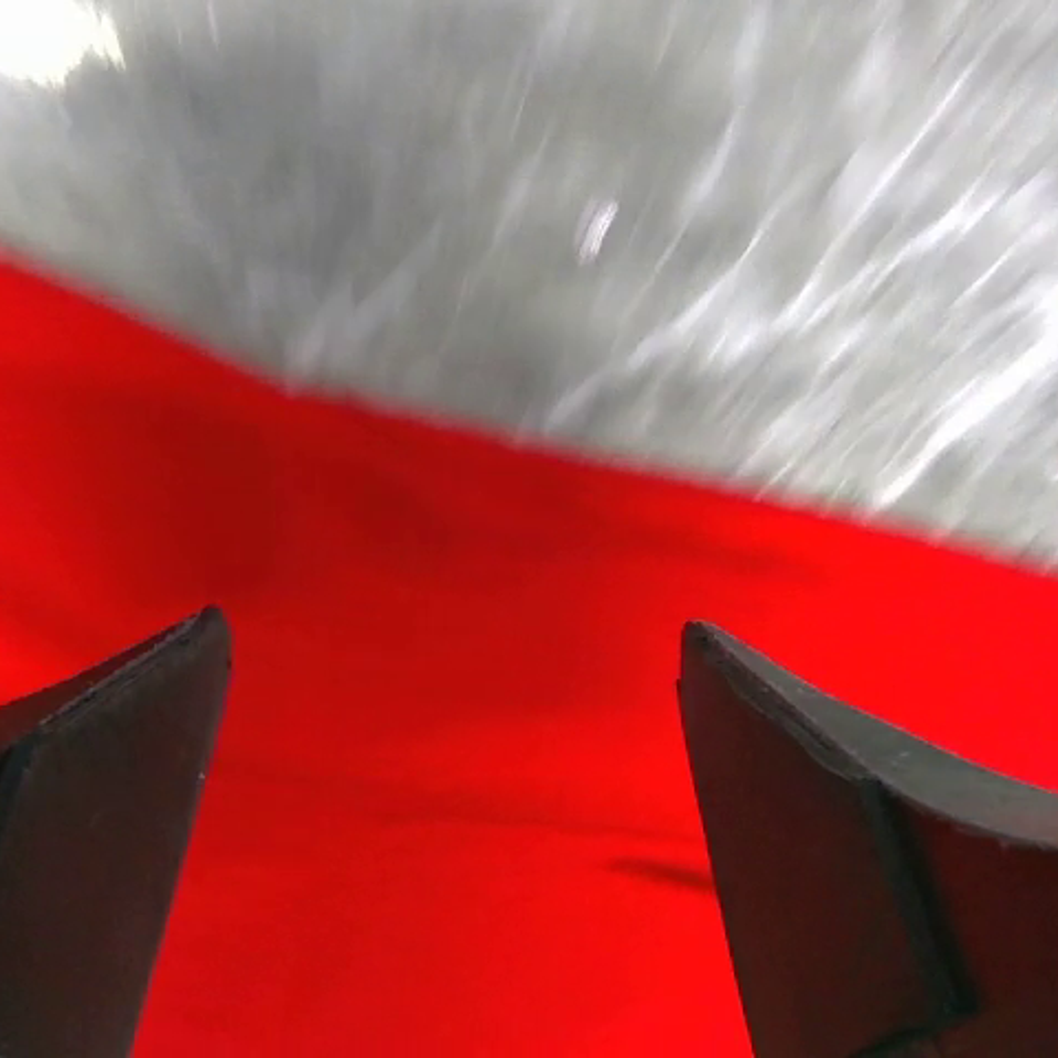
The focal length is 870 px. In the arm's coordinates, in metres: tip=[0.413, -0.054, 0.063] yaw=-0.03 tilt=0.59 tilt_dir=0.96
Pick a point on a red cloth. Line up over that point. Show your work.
Red cloth: at (450, 860)
Going straight down, the gripper lands at: (386, 536)
Gap right in the image ≈ 0.015 m
Gap up in the image ≈ -0.100 m
Image right, in the arm's axes = (cos(yaw), sin(yaw)) = (cos(-0.03), sin(-0.03)) = (1.000, -0.030)
Image up, in the arm's axes = (-sin(yaw), cos(yaw)) = (0.030, 1.000)
Move = gap right · image right + gap up · image up = 0.015 · (1.000, -0.030) + (-0.100) · (0.030, 1.000) = (0.012, -0.100) m
Goal = tip + move = (0.413, -0.054) + (0.012, -0.100) = (0.425, -0.154) m
Length of the move = √(0.012² + (-0.100)²) = 0.101 m
Lined up before the move (within 0.02 m)? 0.101 ≥ 0.02, so no
